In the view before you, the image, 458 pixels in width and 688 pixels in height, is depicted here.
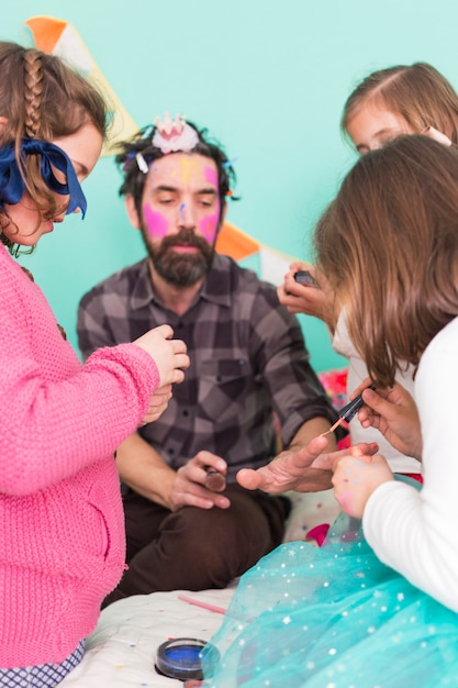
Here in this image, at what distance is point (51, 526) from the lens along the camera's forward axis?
100cm

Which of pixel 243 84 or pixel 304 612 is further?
pixel 243 84

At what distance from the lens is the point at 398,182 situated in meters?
0.95

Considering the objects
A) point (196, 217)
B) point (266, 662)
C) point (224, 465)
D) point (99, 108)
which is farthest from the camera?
point (196, 217)

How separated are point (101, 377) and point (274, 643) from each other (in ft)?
1.16

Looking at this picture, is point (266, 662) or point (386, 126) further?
point (386, 126)

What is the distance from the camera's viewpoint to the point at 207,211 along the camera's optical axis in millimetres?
1823

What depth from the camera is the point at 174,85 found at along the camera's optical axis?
216 centimetres

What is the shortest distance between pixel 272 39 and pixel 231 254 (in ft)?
1.84

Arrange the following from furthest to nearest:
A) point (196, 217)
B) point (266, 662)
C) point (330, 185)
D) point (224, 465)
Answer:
point (330, 185) > point (196, 217) > point (224, 465) > point (266, 662)

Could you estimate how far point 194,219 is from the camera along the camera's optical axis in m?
1.80

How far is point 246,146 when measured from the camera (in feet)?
7.09

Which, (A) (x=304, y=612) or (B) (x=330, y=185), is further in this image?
(B) (x=330, y=185)

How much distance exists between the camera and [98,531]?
1.07 meters

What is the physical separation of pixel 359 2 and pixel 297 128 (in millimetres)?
334

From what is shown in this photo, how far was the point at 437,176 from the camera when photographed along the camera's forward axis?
95 cm

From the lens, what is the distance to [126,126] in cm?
217

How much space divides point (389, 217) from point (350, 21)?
1.30 metres

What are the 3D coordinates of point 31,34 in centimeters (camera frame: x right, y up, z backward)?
(-51, 79, -211)

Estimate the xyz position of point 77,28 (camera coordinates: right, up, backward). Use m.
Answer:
(-0.39, 0.82, -2.14)

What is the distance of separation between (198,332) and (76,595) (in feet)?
2.77

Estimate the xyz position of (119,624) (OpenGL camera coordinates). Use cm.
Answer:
(-16, -42, -122)

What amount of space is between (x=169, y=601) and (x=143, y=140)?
3.36 feet
